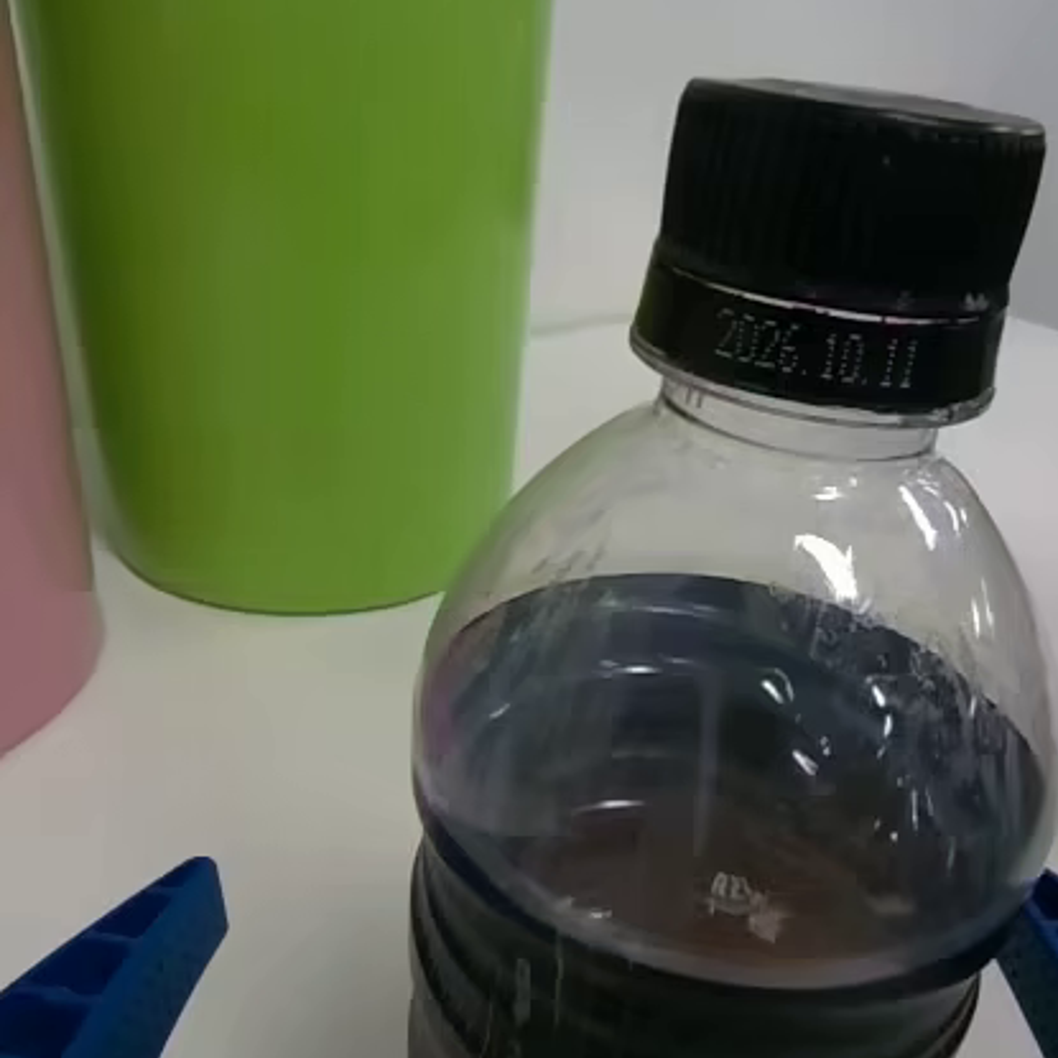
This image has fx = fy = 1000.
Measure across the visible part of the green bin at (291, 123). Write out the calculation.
True span ≈ 13.9 cm
Opposite edges: (51, 184), (529, 212)
Span in the image = √((529 - 51)² + (212 - 184)²) = 479 px
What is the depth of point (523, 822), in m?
0.09
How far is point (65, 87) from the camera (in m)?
0.26
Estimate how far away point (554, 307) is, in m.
0.63
